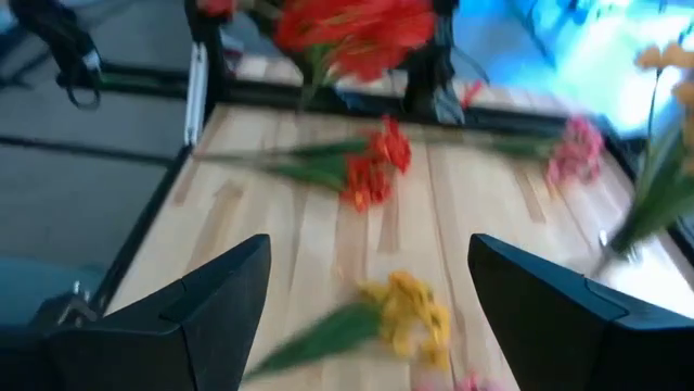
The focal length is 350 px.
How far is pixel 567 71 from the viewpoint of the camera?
2.75 m

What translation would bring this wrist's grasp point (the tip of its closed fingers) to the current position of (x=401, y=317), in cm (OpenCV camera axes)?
(4.8, 11.2, 25.8)

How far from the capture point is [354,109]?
62.7 centimetres

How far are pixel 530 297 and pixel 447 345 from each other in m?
0.33

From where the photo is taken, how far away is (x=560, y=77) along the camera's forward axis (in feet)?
8.73

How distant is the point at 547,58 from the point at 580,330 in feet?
11.32

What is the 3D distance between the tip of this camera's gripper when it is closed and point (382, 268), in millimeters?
331

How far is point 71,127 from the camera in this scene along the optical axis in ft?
6.01

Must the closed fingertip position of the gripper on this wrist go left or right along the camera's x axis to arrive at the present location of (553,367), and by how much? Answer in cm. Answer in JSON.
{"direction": "right", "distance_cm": 3.2}

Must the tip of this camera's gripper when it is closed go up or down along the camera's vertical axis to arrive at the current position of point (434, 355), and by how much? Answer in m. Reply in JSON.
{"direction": "down", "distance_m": 0.149}

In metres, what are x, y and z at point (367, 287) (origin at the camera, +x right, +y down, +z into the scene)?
(0.025, 0.110, 0.408)

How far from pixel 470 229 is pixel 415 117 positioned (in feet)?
0.79

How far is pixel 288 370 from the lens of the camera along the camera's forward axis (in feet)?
1.11

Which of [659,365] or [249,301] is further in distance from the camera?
[249,301]

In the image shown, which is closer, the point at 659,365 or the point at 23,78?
the point at 659,365

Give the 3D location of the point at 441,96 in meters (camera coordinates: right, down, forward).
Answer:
(0.173, -0.173, 0.631)

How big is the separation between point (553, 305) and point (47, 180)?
80.63 inches

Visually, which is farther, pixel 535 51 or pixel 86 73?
pixel 535 51

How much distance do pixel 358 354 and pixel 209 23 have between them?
503mm

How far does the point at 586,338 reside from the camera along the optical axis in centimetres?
6.2

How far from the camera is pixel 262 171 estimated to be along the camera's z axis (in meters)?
0.53

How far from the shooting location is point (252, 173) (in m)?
0.52

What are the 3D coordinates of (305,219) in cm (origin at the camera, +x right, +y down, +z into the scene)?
(-5.3, 3.7, 47.1)

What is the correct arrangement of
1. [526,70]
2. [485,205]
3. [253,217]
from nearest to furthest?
[253,217], [485,205], [526,70]

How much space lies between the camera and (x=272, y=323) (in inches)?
14.60

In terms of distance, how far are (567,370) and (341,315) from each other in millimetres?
329

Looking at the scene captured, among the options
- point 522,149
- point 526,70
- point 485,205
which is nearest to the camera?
point 485,205
